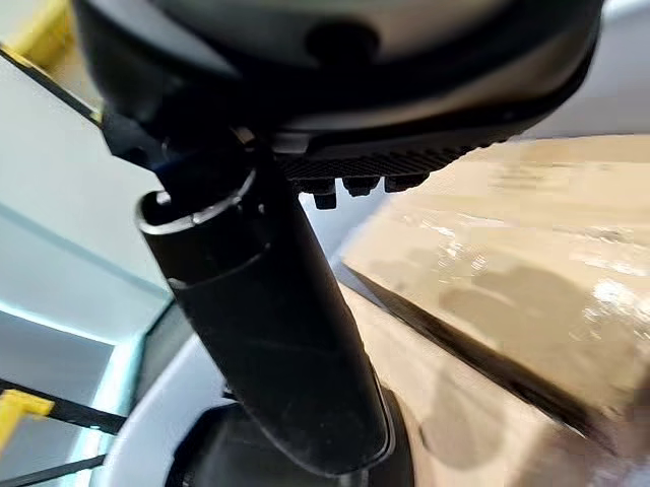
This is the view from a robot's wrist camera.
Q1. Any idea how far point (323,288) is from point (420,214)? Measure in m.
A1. Roughly 0.285 meters

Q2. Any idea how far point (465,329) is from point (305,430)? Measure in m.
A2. Roughly 0.172 meters

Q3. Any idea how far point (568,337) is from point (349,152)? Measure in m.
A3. Roughly 0.182 meters

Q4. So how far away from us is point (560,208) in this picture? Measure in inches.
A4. Roughly 8.8 inches

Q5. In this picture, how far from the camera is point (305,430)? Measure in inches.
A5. Roughly 3.0 inches

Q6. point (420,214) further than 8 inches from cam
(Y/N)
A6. Y

